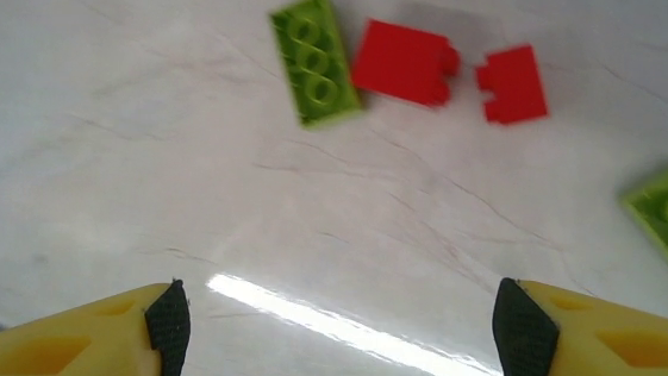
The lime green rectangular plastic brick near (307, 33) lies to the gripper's left.
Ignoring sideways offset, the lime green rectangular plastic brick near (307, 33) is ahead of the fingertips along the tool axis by 0.166 m.
